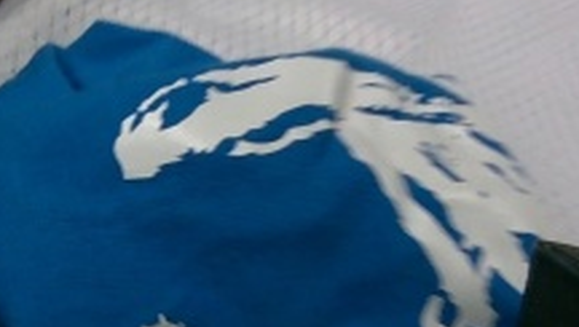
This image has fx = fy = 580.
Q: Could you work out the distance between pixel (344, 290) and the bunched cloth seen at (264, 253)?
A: approximately 0.6 inches
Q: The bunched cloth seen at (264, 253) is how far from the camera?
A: approximately 4.1 inches
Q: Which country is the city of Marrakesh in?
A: Marrakesh is in Morocco.
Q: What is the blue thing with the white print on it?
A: A piece of printed fabric
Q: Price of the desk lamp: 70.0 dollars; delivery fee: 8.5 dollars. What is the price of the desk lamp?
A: The desk lamp costs 70.0 dollars.
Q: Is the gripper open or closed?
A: Can't tell from this view
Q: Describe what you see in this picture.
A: A blue piece of fabric with a white, brush-stroke-like print lies on a pale textured surface, with a dark object at the lower right edge.
